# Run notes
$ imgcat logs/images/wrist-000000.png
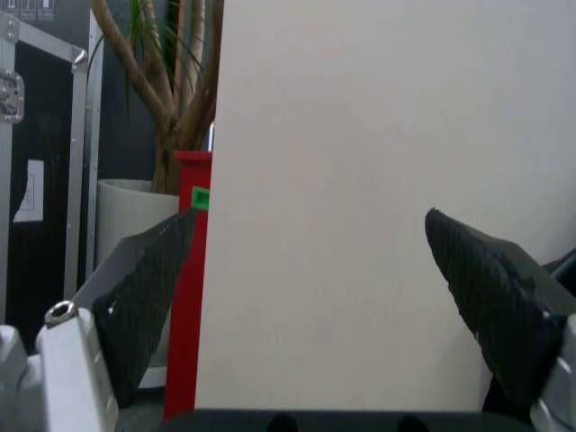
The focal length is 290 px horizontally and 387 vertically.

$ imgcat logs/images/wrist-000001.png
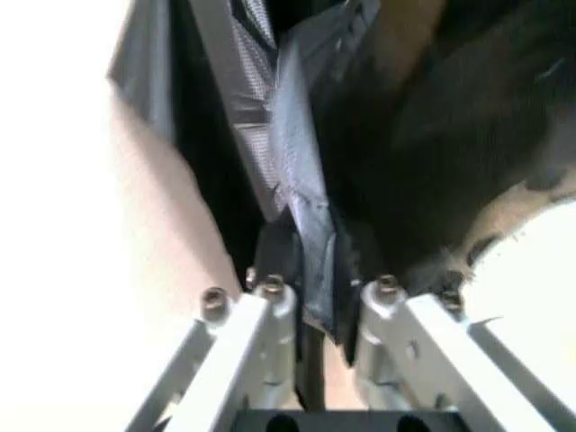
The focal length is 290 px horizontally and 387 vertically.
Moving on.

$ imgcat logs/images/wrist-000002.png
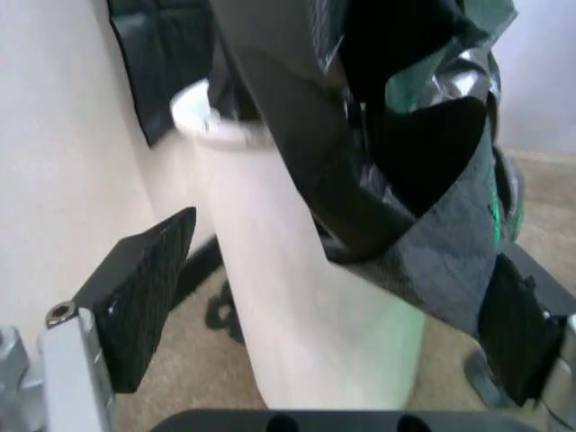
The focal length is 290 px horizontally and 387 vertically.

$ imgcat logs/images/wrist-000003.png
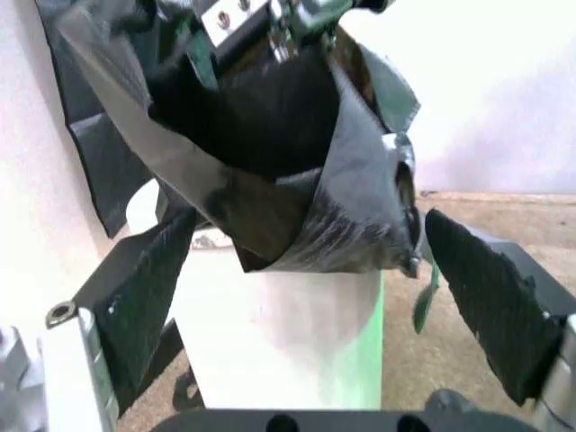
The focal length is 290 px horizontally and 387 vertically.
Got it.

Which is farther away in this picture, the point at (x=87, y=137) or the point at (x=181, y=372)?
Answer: The point at (x=181, y=372).
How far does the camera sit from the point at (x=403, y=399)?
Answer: 38.9 centimetres.
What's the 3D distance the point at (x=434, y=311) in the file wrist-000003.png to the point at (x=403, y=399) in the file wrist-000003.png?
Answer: 15.7 centimetres.
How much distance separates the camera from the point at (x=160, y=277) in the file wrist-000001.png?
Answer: 20.0 centimetres.
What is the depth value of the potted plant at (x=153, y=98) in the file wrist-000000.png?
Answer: 92.9 centimetres.
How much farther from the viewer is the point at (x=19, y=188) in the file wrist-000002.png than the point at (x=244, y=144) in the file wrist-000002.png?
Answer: 13.8 centimetres.
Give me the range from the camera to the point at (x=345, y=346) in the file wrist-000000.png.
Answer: 47.5 centimetres.
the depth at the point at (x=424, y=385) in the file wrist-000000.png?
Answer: 44.1 centimetres.
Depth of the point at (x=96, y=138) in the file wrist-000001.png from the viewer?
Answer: 17.4 centimetres.
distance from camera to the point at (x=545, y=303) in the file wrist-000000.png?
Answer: 7.1 centimetres.
